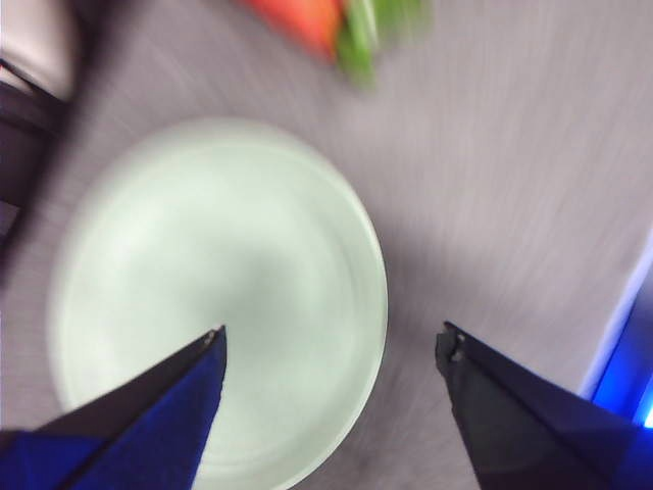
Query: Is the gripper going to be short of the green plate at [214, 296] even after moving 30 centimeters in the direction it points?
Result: no
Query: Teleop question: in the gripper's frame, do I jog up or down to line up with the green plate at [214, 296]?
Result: down
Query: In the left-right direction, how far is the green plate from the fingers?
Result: 7.3 centimeters to the left
